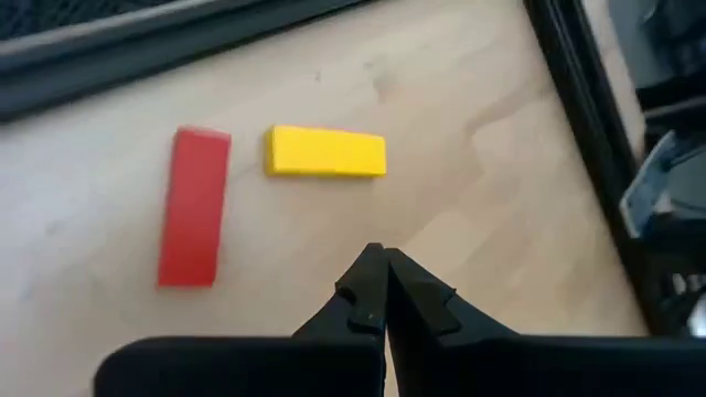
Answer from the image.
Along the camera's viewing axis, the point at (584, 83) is 38 cm out.
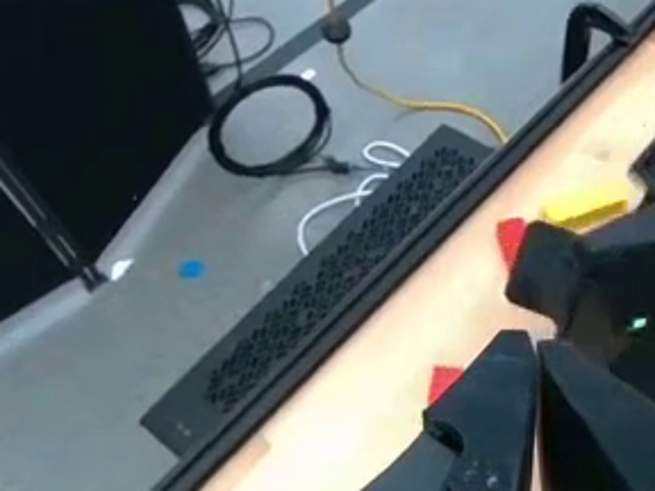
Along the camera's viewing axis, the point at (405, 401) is 58 cm out.
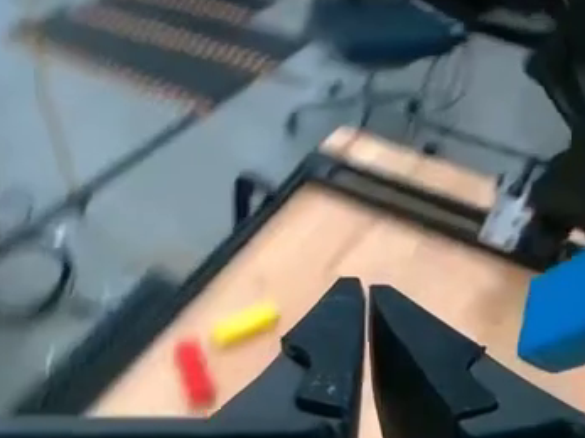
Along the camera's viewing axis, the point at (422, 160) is 94 cm out.
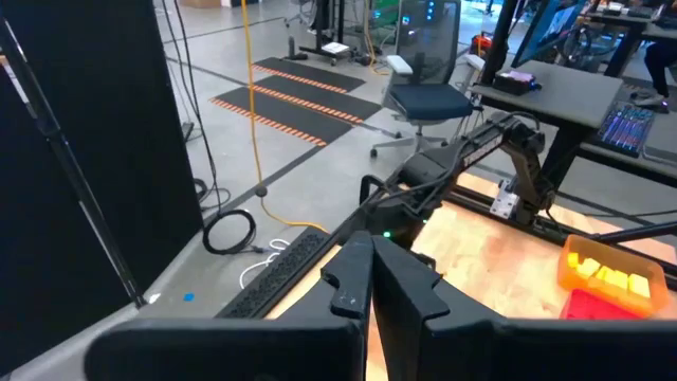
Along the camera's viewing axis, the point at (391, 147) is 299 cm out.
